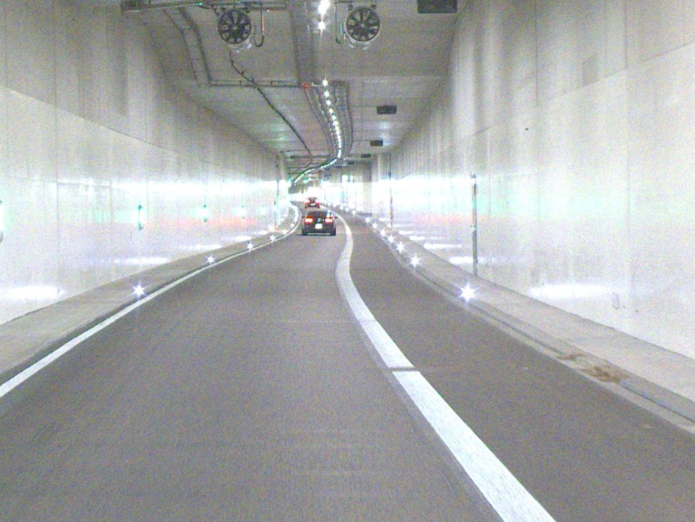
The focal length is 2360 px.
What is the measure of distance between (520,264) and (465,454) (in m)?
30.0

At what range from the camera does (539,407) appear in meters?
18.6

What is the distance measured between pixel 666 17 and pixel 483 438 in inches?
411

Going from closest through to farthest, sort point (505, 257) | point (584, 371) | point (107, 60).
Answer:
1. point (584, 371)
2. point (107, 60)
3. point (505, 257)

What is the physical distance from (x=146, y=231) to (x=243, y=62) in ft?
41.0

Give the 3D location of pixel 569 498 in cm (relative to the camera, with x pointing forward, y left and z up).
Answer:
(1282, -120, -127)

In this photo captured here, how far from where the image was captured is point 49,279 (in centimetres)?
3242

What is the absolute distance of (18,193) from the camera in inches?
1157

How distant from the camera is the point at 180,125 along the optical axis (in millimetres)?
59763

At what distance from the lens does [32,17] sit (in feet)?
102

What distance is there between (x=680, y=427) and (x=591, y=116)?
51.1 feet

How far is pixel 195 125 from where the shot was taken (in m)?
64.7

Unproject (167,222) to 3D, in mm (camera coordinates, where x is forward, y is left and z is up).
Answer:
(54163, 4137, 876)

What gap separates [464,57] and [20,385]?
138ft

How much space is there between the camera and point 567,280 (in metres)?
36.2

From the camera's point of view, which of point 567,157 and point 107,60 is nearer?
point 567,157

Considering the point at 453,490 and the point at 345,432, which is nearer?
the point at 453,490

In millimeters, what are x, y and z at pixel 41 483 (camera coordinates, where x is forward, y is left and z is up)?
(13287, 1729, -1246)

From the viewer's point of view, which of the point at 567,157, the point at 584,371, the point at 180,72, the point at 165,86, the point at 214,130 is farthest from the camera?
the point at 214,130

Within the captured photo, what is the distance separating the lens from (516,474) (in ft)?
45.7

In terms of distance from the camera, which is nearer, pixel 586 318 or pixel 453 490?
pixel 453 490

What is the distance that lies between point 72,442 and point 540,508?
417 centimetres

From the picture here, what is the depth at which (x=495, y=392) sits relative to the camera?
1998 cm
